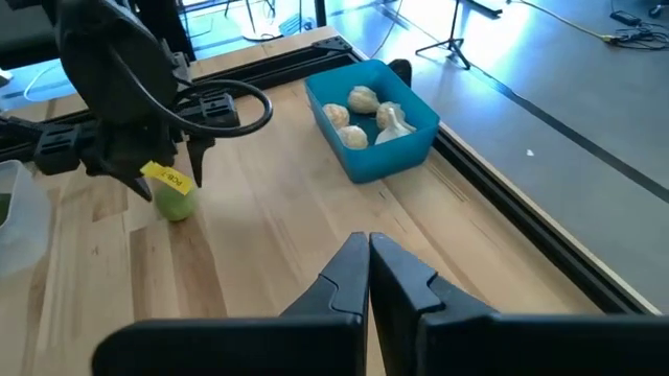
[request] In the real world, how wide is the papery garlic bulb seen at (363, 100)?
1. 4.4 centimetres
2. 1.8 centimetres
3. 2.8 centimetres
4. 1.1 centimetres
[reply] 1
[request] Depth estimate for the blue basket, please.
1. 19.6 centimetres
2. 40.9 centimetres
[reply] 2
